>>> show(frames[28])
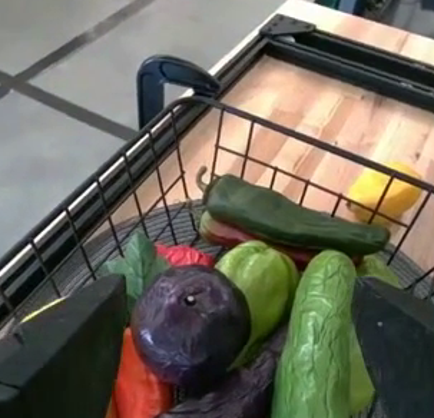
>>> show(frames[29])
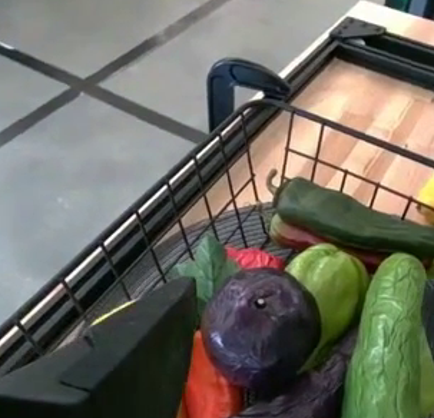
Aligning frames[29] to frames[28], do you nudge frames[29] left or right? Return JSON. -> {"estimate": "left"}
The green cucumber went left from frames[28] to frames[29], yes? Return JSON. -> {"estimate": "no"}
